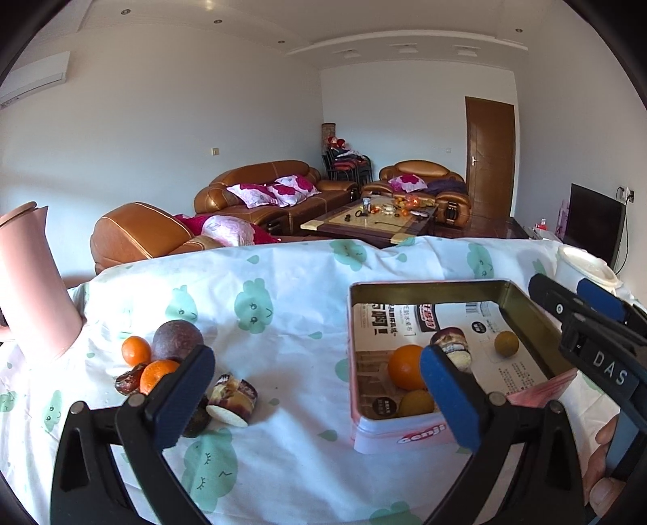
Pixel <263, 486> lies at roughly 0.1 m from the camera.
In terms of distance to the camera, between pixel <267, 134> and pixel <432, 354> the larger belongs to pixel <267, 134>.
Along the camera's viewing axis, pixel <486, 122> is 2.8 m out.
